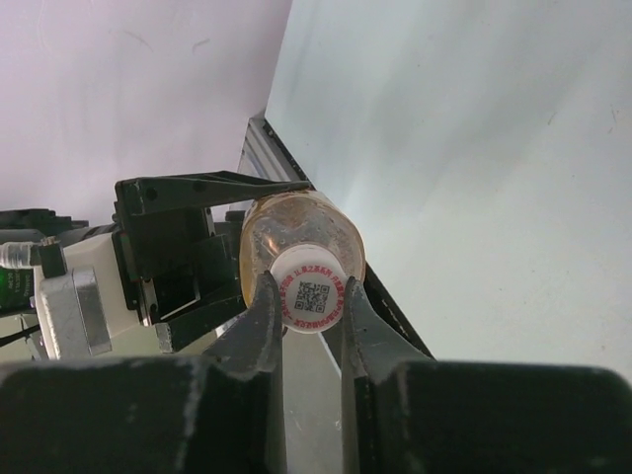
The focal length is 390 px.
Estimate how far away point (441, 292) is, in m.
0.374
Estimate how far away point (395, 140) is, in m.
0.420
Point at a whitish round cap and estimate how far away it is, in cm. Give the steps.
Location: (310, 276)
Edge pixels: (301, 243), (323, 330)
Size in the image = √((323 − 301)² + (330 − 243)²) = 90 px
True size ≈ 3.3 cm
Distance from the camera = focal length × true size ÷ size in the image = 390 × 3.3 ÷ 90 = 14.3 cm
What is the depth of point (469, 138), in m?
0.338
